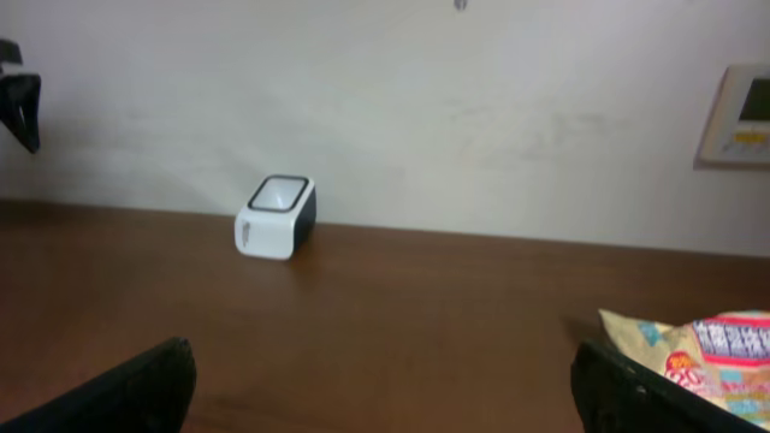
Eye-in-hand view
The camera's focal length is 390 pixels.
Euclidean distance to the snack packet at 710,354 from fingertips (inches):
14.3
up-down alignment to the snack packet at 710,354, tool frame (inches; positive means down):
6.6
